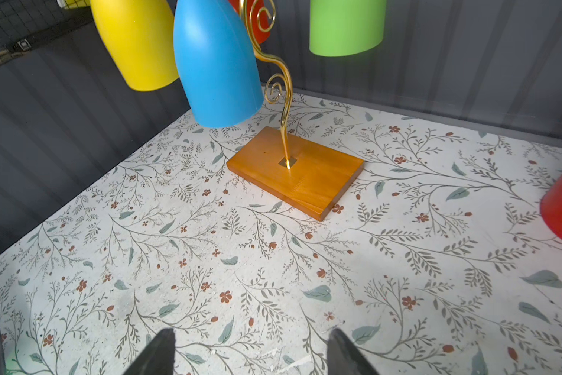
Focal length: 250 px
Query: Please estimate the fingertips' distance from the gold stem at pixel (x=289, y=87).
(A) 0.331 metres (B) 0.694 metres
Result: (A)
